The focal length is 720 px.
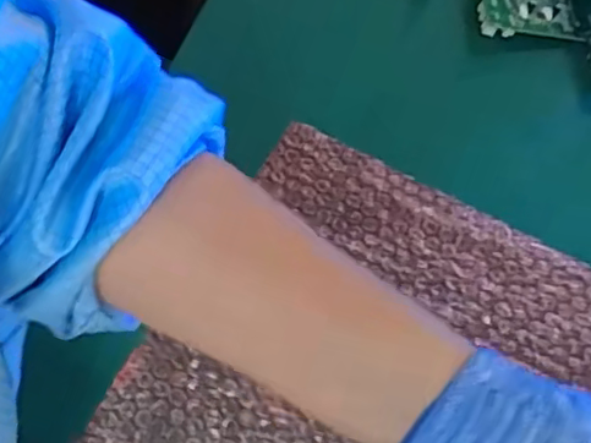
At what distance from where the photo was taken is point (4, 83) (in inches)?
9.80

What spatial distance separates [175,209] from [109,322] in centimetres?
8.3

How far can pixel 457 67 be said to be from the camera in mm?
560

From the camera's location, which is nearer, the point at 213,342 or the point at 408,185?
the point at 213,342

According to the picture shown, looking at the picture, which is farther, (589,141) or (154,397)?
(589,141)

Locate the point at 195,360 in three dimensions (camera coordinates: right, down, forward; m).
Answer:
(-0.058, 0.081, 0.413)

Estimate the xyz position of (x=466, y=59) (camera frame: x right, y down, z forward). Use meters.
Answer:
(0.129, -0.121, 0.553)

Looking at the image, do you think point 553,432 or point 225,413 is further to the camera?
point 225,413

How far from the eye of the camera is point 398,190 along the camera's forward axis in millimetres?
477

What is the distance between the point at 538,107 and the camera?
0.536 meters

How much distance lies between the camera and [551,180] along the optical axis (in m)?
0.542

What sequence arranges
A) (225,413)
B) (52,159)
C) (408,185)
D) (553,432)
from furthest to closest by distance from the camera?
1. (408,185)
2. (225,413)
3. (52,159)
4. (553,432)

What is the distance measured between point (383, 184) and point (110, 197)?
0.804 feet

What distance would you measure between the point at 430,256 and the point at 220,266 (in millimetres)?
217

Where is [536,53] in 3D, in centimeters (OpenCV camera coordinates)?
(17.3, -12.1, 53.1)

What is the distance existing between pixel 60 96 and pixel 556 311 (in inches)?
12.70

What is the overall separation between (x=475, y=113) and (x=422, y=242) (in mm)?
153

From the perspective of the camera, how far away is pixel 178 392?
408 millimetres

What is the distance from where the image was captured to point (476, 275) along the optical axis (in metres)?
0.455

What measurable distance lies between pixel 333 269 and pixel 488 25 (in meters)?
0.318

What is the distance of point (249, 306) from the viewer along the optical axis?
0.278 meters

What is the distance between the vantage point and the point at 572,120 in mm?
520

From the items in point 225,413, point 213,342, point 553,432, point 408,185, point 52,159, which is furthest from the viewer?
point 408,185
